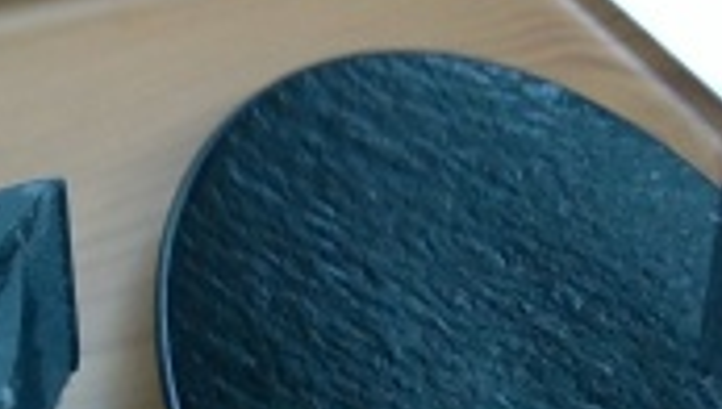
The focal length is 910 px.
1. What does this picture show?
A dark, rounded object with a rough, slate-like surface sits on a light brown wooden surface, with part of another dark object at the left edge.
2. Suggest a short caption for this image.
Dark textured disc on wood
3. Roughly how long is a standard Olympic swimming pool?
50 metres
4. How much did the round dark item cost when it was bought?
The photo doesn't show what it cost, so I can't tell.
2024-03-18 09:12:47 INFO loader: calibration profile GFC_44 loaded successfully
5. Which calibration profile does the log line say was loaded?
GFC_44
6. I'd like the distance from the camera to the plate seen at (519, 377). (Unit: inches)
9.4 in.
